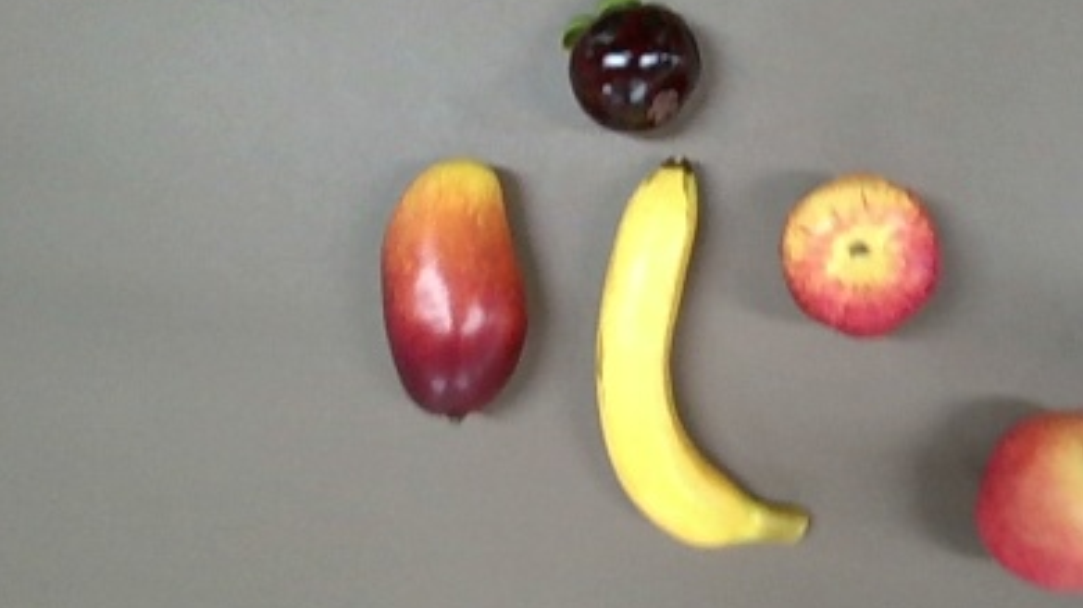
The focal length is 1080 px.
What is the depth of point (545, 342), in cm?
54.4
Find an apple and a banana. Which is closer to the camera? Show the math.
Apple: pixel (1070, 503), depth ≈ 44.8 cm
Banana: pixel (690, 498), depth ≈ 50.8 cm
Compare the depths: 44.8 < 50.8
Answer: apple
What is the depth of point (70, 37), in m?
0.558
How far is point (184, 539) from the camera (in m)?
0.574
